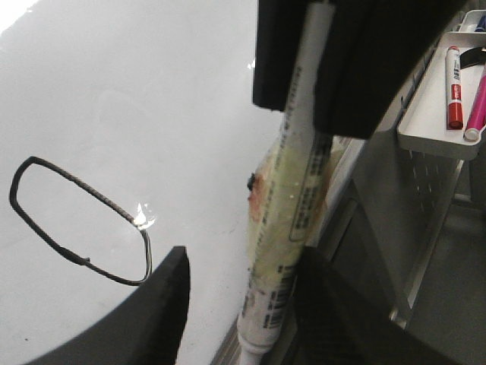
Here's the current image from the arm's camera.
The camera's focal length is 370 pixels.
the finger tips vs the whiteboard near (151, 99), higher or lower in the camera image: lower
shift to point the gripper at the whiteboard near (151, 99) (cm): 5.3 left / 3.1 up
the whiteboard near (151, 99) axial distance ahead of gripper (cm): 12.7
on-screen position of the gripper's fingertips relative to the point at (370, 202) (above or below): below
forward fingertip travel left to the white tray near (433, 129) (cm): 33.1
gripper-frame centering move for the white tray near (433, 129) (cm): 22.8 right / 4.2 down
